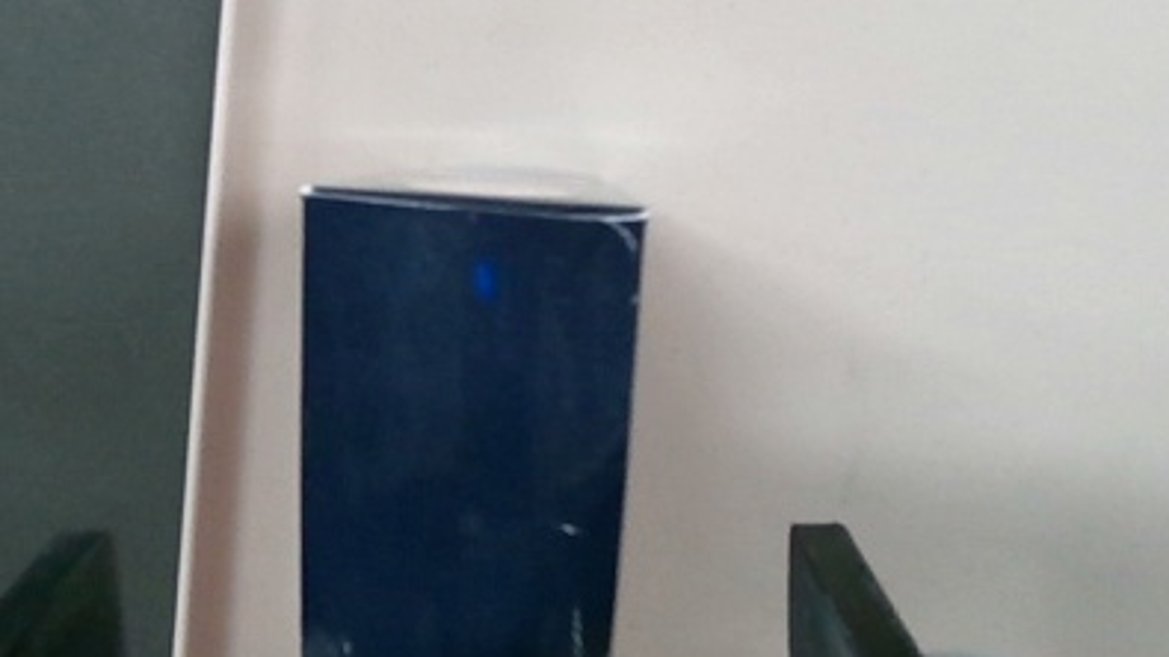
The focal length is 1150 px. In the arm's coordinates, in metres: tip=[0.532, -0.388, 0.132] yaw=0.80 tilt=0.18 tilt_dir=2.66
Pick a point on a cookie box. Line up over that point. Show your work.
Cookie box: at (466, 498)
Where the gripper would land: (469, 461)
Offset right in the picture: about -0.001 m
Offset up in the picture: about -0.006 m
Picture right, in the arm's axes = (cos(yaw), sin(yaw)) = (cos(0.80), sin(0.80)) = (0.697, 0.717)
Picture up, in the arm's axes = (-sin(yaw), cos(yaw)) = (-0.717, 0.697)
Move = offset right * picture right + offset up * picture up = -0.001 * (0.697, 0.717) + (-0.006) * (-0.717, 0.697) = (0.004, -0.005) m
New position = tip + move = (0.532, -0.388) + (0.004, -0.005) = (0.536, -0.393) m
Distance to move = sqrt(0.004^2 + (-0.005)^2) = 0.006 m
Lined up to begin with (within 0.02 m)? 0.006 < 0.02, so yes
